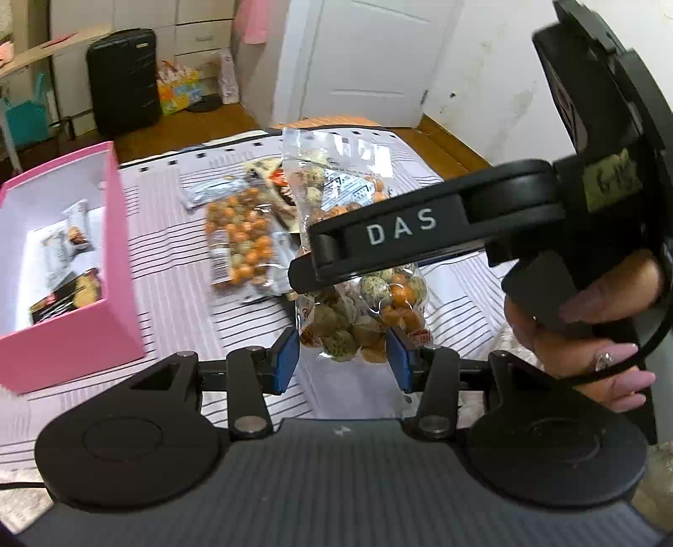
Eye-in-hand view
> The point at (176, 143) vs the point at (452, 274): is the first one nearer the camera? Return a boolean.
false
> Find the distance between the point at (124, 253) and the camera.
about 12.0 inches
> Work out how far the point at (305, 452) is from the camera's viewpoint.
about 2.1 inches
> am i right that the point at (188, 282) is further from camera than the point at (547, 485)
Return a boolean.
true
